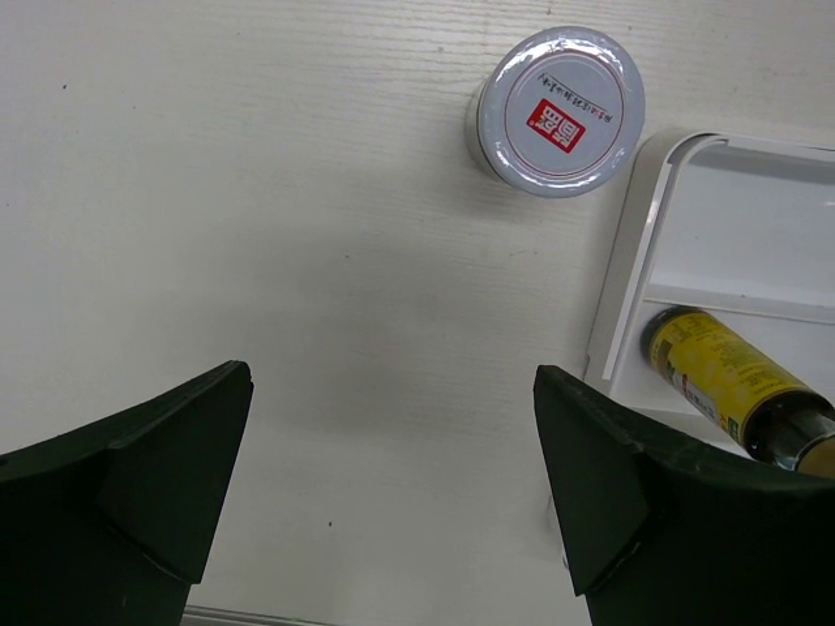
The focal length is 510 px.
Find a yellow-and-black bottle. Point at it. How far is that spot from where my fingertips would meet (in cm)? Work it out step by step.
Where the fingertips would meet: at (389, 375), depth ≈ 14.9 cm
Yellow-and-black bottle: at (724, 378), depth ≈ 23.1 cm
Forward = object depth - fingertip depth = 23.1 - 14.9 = 8.2 cm
Right of the fingertips ≈ 15.0 cm
Down from the fingertips ≈ 1.1 cm
Distance = √(forward² + right² + down²) = √(8.2² + 15.0² + 1.1²) = 17.1 cm
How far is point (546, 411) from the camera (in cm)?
13.7
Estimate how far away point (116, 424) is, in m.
0.10
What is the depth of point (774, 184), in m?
0.28
